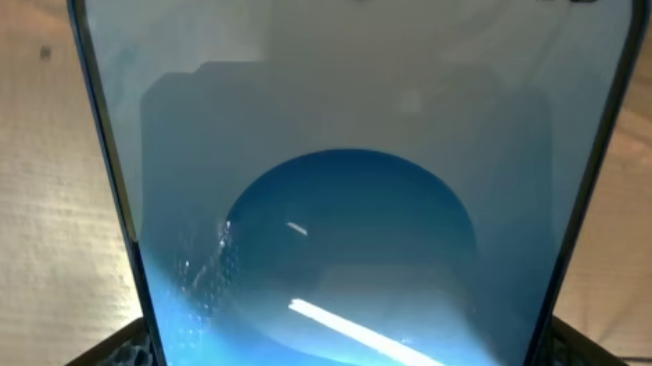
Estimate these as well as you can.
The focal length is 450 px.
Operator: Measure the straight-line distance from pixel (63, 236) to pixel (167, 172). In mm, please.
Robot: 170 mm
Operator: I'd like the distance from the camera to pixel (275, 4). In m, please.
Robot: 0.06 m
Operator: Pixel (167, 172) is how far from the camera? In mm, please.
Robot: 73 mm
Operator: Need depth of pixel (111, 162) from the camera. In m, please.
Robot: 0.07 m
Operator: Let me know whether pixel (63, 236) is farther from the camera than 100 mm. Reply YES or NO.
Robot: YES
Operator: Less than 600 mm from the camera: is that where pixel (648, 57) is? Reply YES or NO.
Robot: YES
